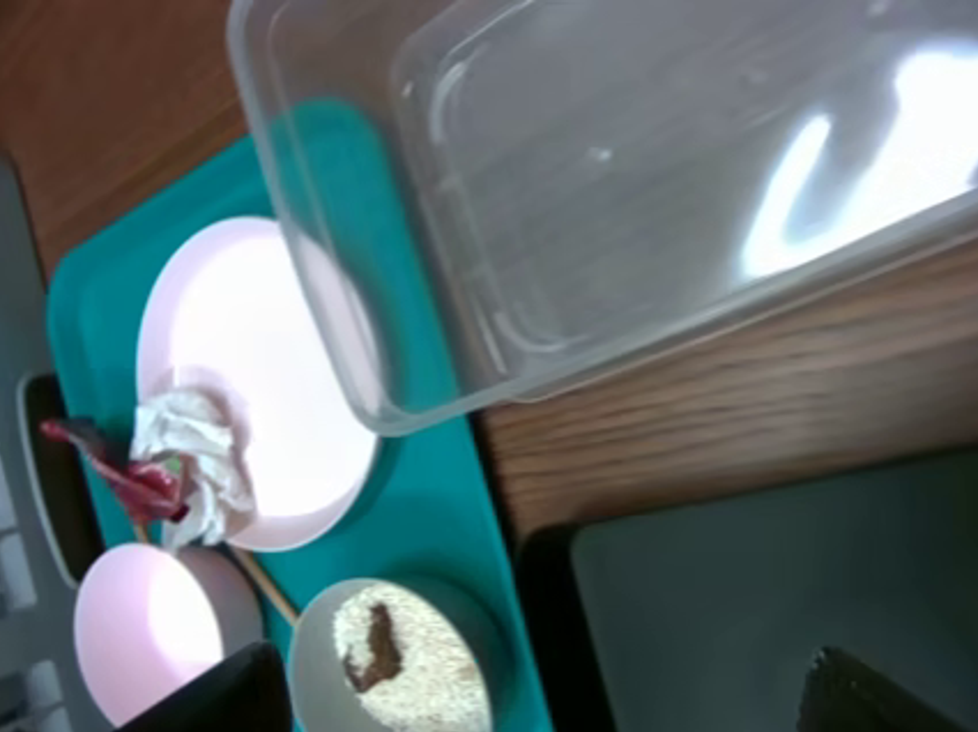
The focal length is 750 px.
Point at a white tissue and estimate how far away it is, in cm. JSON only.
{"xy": [182, 427], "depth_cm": 43.0}
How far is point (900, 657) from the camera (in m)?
0.30
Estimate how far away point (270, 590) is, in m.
0.44
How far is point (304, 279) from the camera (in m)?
0.28
